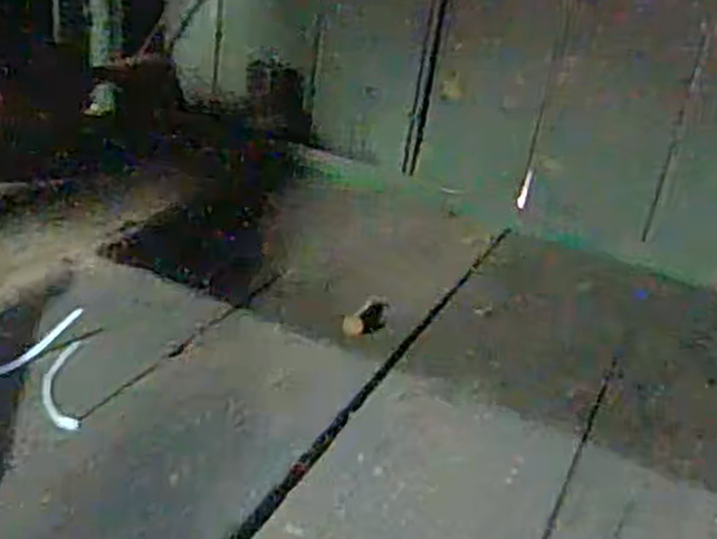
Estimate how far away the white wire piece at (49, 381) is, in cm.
37.7
